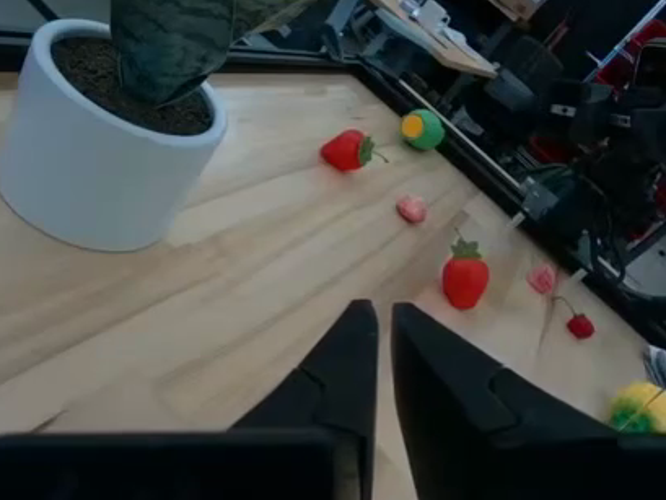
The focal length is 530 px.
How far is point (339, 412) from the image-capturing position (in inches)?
2.47

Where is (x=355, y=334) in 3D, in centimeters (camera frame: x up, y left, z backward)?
(-1.4, -0.4, -8.8)

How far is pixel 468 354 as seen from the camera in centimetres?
8.0

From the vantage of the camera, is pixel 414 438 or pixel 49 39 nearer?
pixel 414 438

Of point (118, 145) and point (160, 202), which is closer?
point (118, 145)

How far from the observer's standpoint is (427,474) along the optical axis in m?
0.08

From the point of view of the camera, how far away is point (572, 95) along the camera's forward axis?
543 millimetres

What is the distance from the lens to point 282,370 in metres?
0.28

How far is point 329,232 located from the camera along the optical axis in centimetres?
41.0

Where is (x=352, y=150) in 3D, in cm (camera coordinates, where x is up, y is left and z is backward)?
(9.3, -1.8, -49.2)

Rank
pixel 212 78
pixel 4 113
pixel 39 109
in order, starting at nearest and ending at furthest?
pixel 39 109
pixel 4 113
pixel 212 78

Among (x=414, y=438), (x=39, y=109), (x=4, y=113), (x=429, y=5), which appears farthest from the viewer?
(x=429, y=5)

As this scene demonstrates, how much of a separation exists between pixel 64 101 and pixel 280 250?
0.17 meters

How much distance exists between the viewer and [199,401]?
0.24 meters

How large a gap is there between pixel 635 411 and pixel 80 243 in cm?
47.0

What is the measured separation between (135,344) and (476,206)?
514 millimetres

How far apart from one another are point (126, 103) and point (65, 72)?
28mm

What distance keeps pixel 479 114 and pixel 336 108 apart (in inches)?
129.45

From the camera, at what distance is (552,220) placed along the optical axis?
70.6cm

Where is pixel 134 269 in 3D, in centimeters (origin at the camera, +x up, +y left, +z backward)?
(-1.0, 10.2, -27.2)

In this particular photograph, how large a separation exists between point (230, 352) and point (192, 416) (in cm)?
4.4

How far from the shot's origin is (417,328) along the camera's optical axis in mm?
92

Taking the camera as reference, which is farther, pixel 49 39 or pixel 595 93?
pixel 595 93
